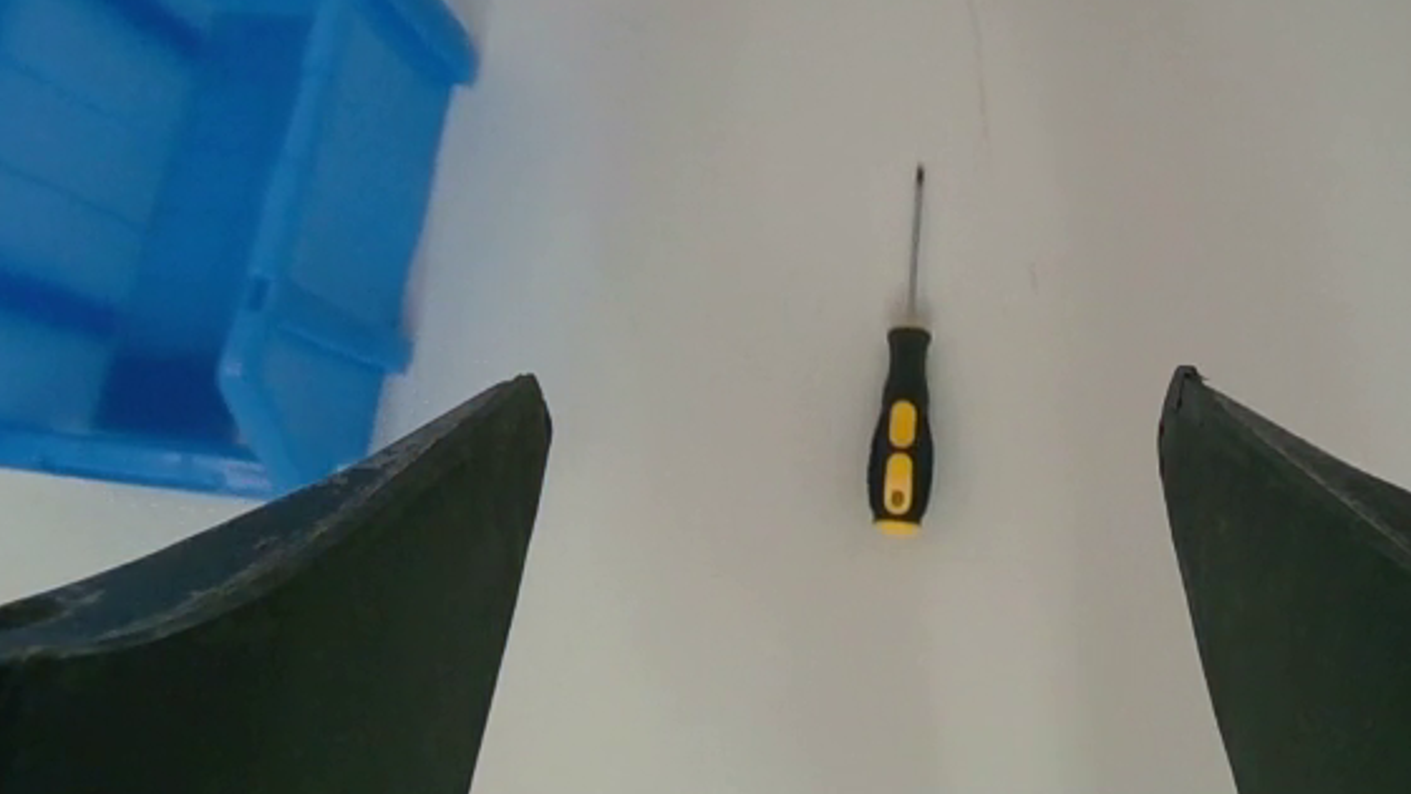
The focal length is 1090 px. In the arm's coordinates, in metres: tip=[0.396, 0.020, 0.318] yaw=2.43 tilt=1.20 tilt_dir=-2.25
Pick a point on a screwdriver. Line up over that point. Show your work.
Screwdriver: at (900, 460)
Where the gripper would land: (912, 554)
Offset right in the picture ~ -0.004 m
Offset up in the picture ~ 0.034 m
Picture right, in the arm's axes = (cos(yaw), sin(yaw)) = (cos(2.43), sin(2.43)) = (-0.757, 0.653)
Picture up, in the arm's axes = (-sin(yaw), cos(yaw)) = (-0.653, -0.757)
Move = offset right * picture right + offset up * picture up = -0.004 * (-0.757, 0.653) + 0.034 * (-0.653, -0.757) = (-0.019, -0.028) m
Goal = tip + move = (0.396, 0.020) + (-0.019, -0.028) = (0.377, -0.008) m
Distance to move = sqrt((-0.019)**2 + (-0.028)**2) = 0.034 m
Lined up before the move (within 0.02 m)? 0.034 >= 0.02, so no
